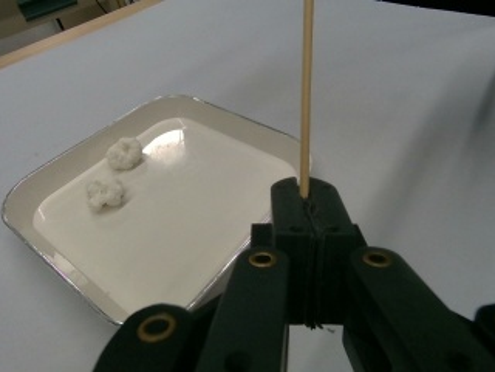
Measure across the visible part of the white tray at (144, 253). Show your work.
True size ≈ 15.2 cm
Opposite edges: (69, 283), (228, 112)
Size in pixels = sqrt((228 - 69)^2 + (283 - 112)^2) = 233 px
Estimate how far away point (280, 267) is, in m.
0.070
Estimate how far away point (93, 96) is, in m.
0.315
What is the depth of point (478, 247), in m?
0.183
